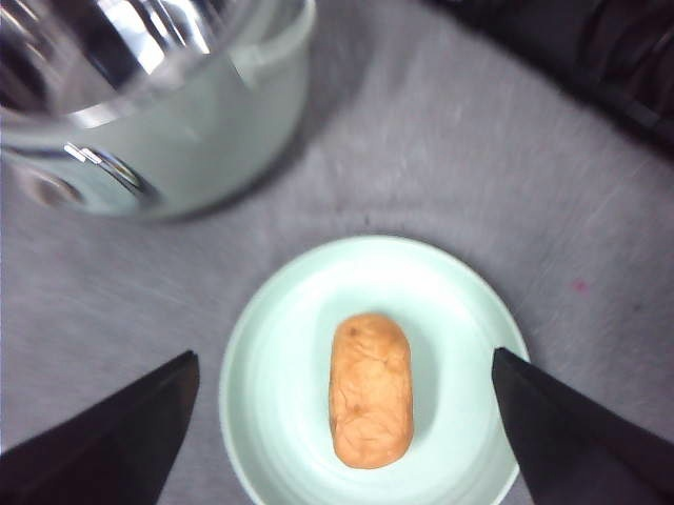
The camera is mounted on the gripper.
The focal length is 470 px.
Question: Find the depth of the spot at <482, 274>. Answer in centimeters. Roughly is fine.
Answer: Approximately 35 cm.

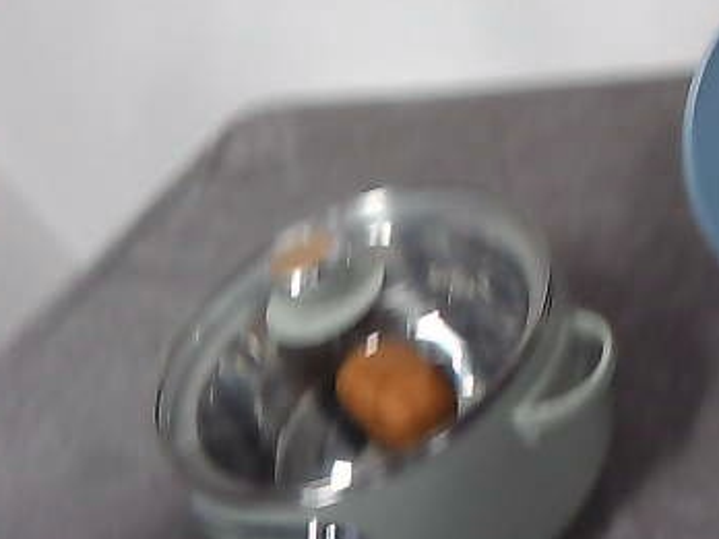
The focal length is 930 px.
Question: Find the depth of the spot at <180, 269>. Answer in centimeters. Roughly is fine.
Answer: Approximately 97 cm.

